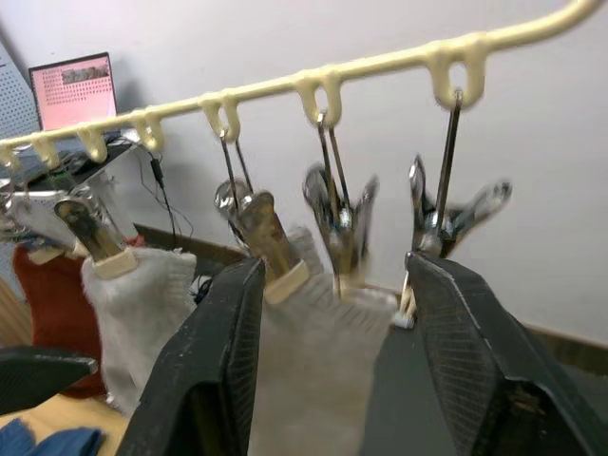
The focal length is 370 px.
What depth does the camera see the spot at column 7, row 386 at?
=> 158mm from the camera.
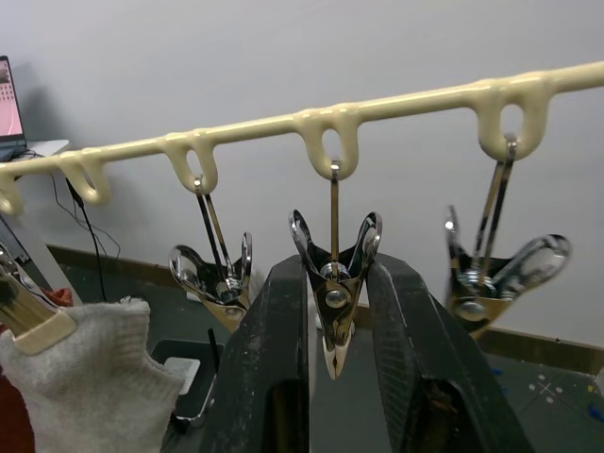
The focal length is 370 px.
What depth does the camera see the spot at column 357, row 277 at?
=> 98mm from the camera.
